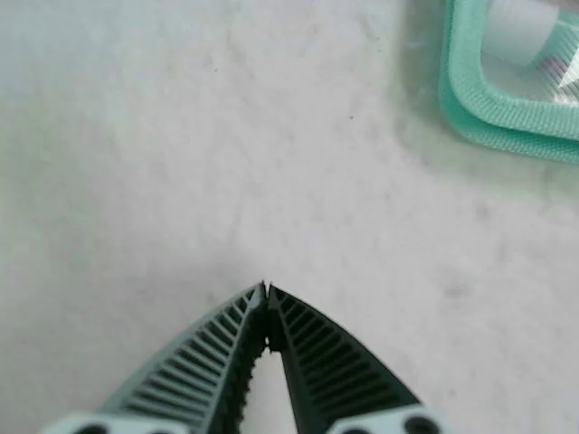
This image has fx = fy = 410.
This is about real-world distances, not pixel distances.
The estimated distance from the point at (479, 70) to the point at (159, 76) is 13.3 cm.
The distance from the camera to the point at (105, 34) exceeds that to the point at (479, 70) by 2.7 cm.
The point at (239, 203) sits 17.2 cm from the camera.
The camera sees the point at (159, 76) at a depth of 18.2 cm.
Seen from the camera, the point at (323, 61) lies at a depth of 17.9 cm.
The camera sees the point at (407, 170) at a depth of 17.2 cm.
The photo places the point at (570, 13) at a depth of 16.3 cm.
